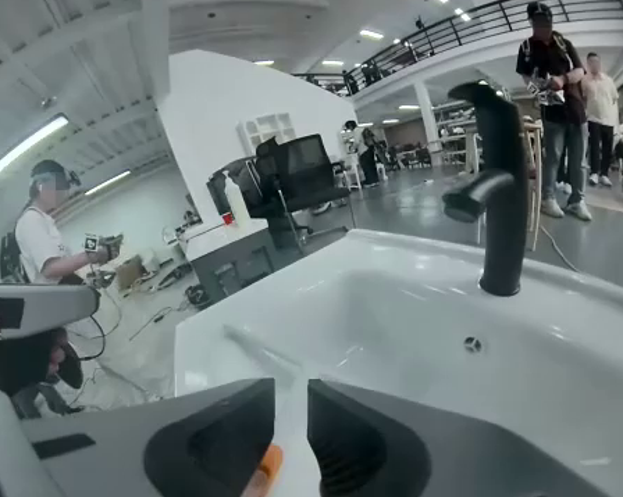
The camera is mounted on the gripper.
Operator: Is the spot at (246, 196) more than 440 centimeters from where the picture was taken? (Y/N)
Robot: N
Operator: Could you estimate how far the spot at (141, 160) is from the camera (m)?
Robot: I'd estimate 3.890 meters.
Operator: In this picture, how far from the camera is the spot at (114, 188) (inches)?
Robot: The spot at (114, 188) sits about 155.5 inches away.
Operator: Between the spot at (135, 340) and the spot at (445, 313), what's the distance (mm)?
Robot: I get 2821 millimeters.
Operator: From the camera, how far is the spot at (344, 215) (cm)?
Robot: About 262.4 centimeters from the camera.
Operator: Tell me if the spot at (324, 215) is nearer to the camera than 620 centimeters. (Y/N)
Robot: Y
